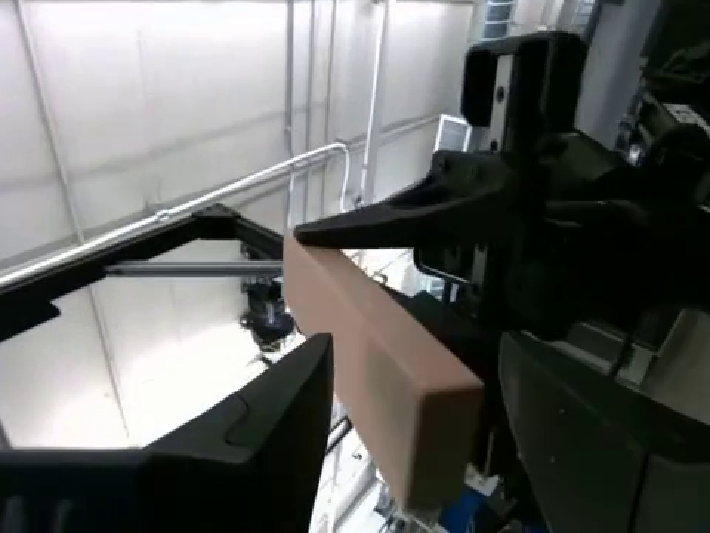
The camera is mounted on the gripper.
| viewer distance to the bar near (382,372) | 11.8 centimetres |
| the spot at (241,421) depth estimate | 6.6 centimetres |
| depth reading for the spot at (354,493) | 411.5 centimetres |
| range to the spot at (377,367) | 12.0 centimetres |
